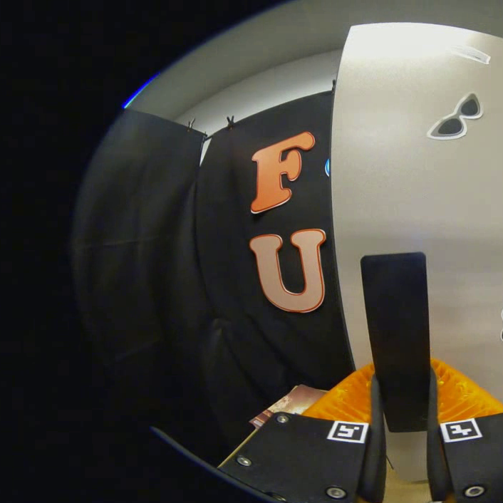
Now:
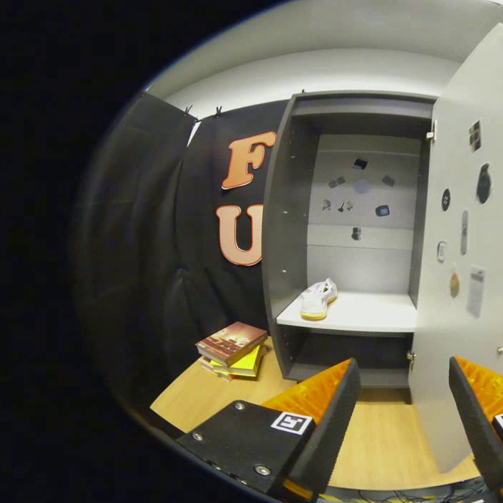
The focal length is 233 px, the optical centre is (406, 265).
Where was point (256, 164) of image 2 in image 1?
[292, 175]
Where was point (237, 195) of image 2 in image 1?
[275, 220]
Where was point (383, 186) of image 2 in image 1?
hidden
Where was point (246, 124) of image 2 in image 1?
[270, 130]
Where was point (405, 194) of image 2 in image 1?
hidden
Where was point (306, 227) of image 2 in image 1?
hidden
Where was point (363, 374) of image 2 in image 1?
hidden
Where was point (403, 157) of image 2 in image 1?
hidden
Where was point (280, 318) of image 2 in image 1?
hidden
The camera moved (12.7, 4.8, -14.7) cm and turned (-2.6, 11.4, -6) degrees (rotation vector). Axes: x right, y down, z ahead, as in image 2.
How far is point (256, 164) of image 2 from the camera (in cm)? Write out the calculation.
Match in image 1: (292, 175)
Lens distortion: too large to triangulate
Estimated depth ~ 69.7 cm
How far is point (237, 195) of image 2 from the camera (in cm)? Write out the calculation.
Match in image 1: (275, 220)
Lens distortion: too large to triangulate
Estimated depth ~ 71.2 cm
